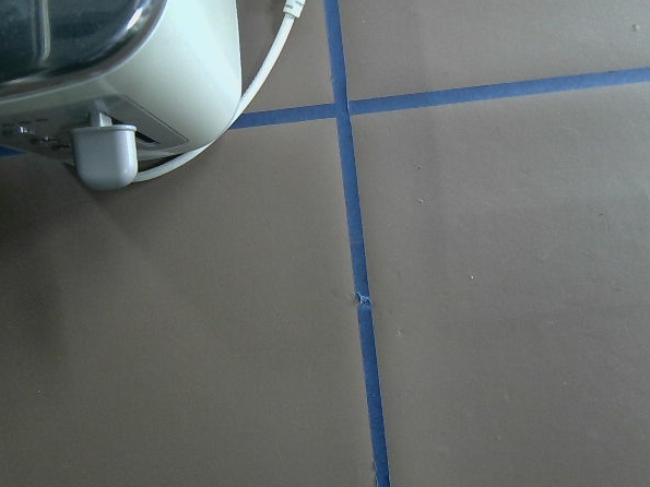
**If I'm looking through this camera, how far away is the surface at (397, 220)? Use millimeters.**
roughly 354 millimetres

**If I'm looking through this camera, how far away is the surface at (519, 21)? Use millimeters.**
roughly 353 millimetres

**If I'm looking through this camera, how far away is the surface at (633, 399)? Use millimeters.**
roughly 354 millimetres

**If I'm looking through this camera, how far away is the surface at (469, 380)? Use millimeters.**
roughly 354 millimetres

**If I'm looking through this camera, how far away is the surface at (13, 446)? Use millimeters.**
roughly 355 millimetres

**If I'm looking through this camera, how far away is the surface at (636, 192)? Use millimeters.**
roughly 353 millimetres

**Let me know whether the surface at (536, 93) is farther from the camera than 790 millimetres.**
no

